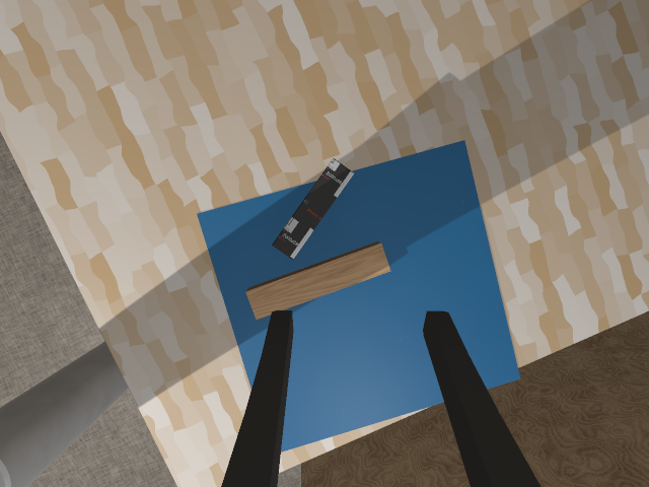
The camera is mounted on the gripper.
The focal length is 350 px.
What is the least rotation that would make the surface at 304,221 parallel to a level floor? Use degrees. roughly 0°
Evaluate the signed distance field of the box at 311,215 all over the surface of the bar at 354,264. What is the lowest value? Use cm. roughly 2.3 cm
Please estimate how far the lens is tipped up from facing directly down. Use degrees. roughly 6°
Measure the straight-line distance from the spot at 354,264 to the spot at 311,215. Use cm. roughly 10.7 cm
